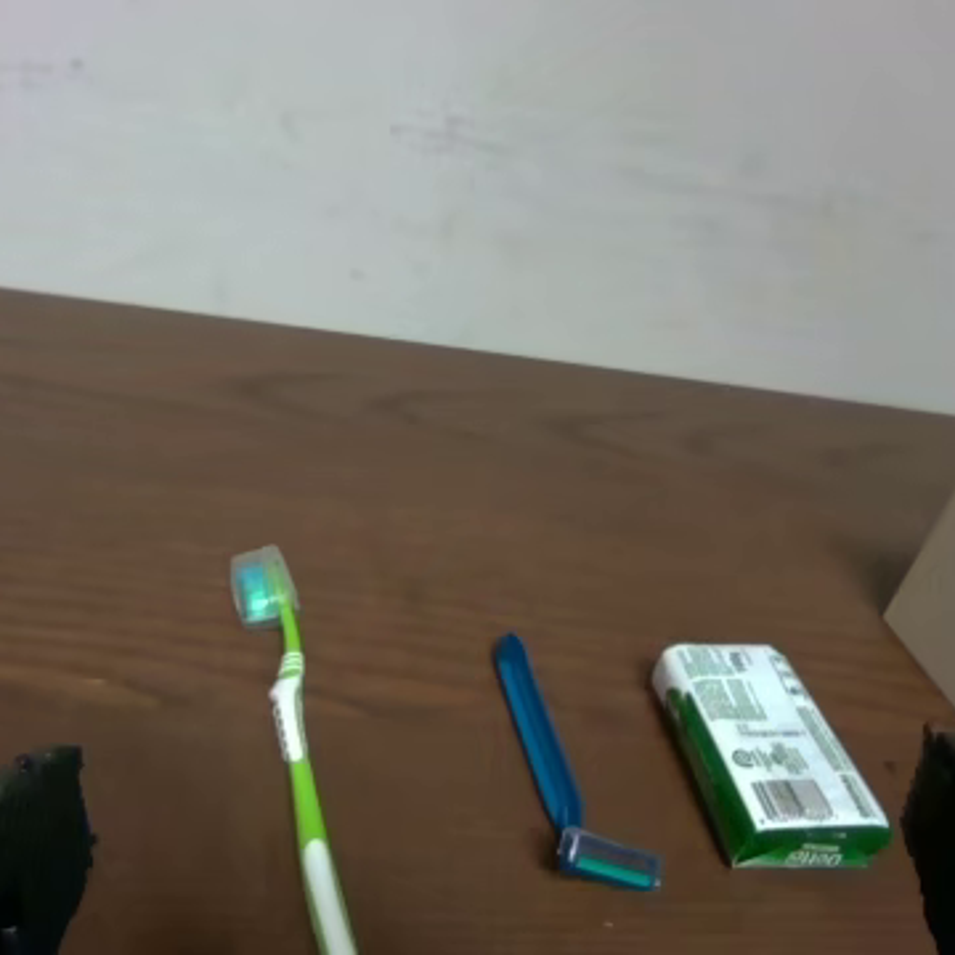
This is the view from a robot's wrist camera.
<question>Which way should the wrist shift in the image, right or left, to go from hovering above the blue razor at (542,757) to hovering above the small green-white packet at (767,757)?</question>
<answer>right</answer>
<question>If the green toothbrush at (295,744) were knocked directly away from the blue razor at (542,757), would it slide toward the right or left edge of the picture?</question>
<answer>left</answer>
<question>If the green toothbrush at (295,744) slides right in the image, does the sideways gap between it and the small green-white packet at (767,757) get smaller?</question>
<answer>yes</answer>
